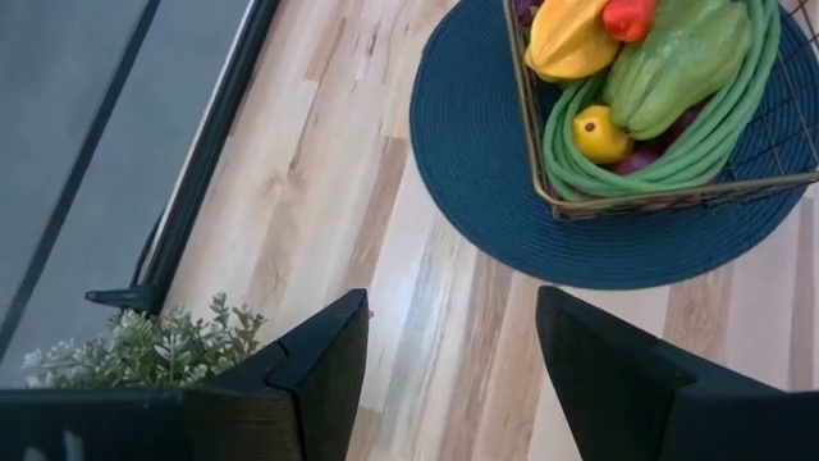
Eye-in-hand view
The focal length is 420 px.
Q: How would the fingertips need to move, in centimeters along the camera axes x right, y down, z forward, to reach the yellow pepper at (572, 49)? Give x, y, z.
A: [11.8, -16.8, 22.1]
